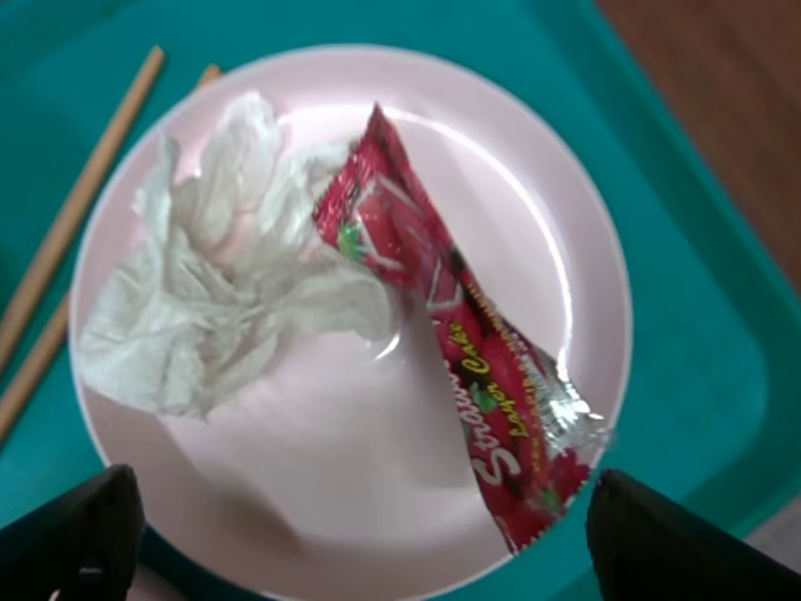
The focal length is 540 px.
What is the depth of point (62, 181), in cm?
20.0
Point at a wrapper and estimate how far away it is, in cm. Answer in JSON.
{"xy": [536, 436], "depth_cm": 14.3}
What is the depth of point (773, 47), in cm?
22.0
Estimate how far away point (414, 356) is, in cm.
19.8
